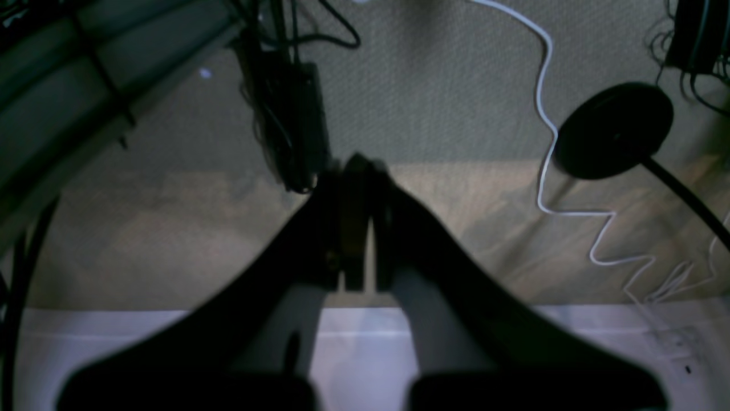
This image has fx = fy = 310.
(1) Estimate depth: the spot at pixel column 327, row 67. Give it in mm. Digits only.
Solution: 302
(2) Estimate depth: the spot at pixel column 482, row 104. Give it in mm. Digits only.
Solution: 334
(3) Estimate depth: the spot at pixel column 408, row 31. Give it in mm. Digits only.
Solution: 285
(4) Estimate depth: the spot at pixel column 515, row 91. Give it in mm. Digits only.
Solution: 327
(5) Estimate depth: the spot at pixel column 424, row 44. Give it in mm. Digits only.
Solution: 293
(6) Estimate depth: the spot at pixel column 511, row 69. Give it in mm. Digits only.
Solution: 312
